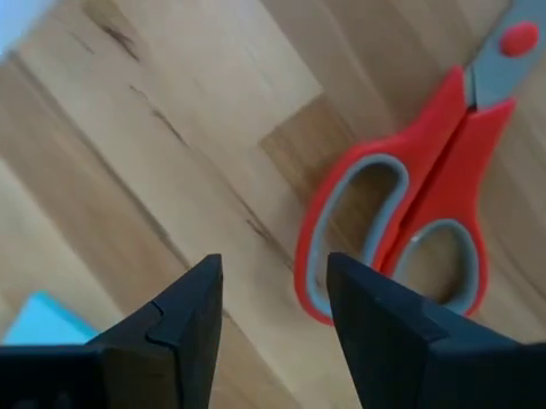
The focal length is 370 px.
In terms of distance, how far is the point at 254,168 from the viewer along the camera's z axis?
0.485 feet

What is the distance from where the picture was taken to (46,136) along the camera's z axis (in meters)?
0.154

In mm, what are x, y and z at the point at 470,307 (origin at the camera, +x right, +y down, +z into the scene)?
(76, 40, 148)

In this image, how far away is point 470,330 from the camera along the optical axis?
65mm

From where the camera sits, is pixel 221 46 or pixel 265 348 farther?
pixel 265 348

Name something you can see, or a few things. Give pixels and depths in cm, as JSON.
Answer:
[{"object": "light-blue notepad", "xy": [46, 322], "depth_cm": 17.2}, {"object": "wooden desk", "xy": [137, 170], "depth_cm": 15.3}, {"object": "red-handled scissors", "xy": [410, 216], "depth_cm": 14.3}]

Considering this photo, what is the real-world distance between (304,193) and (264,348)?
2.87 inches

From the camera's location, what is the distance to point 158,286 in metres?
0.164

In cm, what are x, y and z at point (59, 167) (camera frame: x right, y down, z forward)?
(-9.5, -1.6, 15.6)

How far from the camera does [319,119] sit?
0.465 ft

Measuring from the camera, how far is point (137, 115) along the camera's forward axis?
0.148 metres

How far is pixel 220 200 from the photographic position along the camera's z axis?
152 mm

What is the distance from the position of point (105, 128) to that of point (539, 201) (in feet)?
0.559

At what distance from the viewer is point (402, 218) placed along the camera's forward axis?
0.144 meters

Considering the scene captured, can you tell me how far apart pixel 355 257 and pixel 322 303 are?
24mm

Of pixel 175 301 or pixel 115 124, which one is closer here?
pixel 175 301

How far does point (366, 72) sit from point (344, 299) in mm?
85
